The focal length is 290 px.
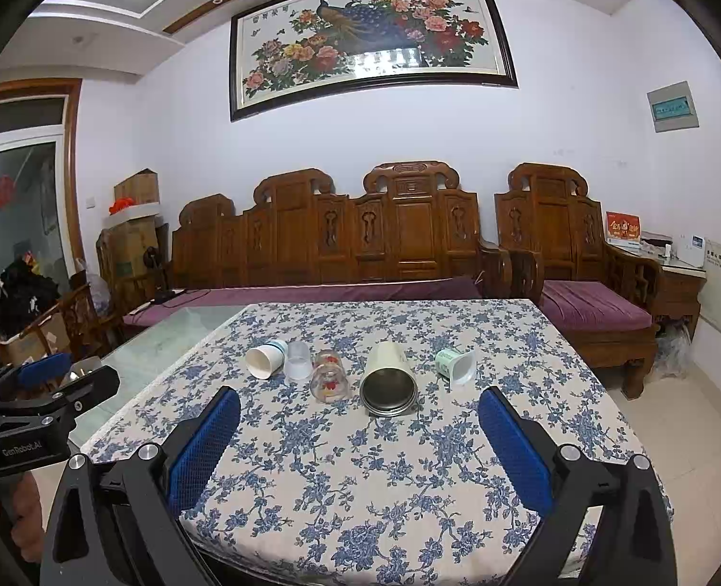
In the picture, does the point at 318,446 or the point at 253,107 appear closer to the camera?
the point at 318,446

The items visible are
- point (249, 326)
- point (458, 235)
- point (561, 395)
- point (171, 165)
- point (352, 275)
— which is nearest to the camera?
point (561, 395)

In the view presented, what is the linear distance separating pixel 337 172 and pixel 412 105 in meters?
0.592

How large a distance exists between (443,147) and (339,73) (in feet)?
2.534

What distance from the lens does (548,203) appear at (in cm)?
133.6

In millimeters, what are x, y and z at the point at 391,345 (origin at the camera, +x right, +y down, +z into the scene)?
(58, 95, 529)

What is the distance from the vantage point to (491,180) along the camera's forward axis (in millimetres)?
1427

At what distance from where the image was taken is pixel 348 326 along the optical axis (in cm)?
79.1

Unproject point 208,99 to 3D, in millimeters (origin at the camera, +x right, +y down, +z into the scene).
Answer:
(-1099, -1428, 1591)

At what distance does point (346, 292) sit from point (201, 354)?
85.1 centimetres

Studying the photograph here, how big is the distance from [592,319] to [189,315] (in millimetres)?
1555

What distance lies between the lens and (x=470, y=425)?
0.393m

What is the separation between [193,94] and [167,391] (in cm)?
222.2

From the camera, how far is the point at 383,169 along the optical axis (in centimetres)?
151.7

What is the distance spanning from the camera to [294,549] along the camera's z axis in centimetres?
22.4

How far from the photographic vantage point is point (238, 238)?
1.767 meters

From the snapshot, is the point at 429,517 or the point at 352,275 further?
the point at 352,275

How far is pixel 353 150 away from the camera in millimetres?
1543

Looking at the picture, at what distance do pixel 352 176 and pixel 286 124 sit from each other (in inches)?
22.03

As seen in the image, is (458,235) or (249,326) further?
(458,235)

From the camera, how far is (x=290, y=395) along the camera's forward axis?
0.513 m

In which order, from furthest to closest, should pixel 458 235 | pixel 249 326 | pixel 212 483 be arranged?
pixel 458 235
pixel 249 326
pixel 212 483

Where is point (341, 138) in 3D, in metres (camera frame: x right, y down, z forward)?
(-0.106, -0.895, 1.535)
